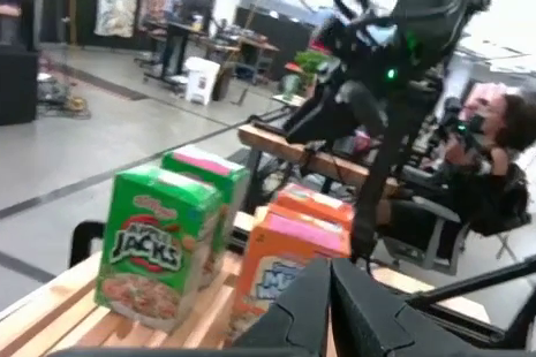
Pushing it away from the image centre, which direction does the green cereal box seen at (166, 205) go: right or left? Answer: left
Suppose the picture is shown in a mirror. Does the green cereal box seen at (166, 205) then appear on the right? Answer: yes
